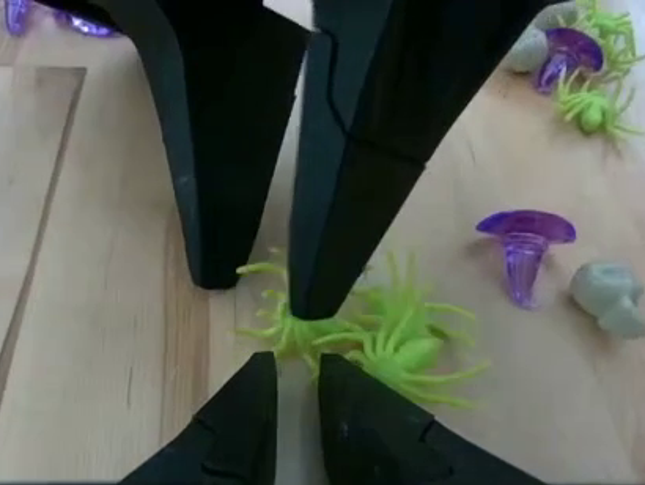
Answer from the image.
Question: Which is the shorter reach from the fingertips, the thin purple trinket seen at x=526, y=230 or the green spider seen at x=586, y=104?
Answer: The thin purple trinket

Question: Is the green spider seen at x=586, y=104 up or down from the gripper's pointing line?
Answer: Up

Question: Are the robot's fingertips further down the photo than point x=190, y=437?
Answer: No

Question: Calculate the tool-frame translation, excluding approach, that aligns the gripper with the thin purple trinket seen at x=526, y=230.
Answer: 6.0 cm right, 2.5 cm up

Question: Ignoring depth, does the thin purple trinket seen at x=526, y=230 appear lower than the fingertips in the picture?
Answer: No

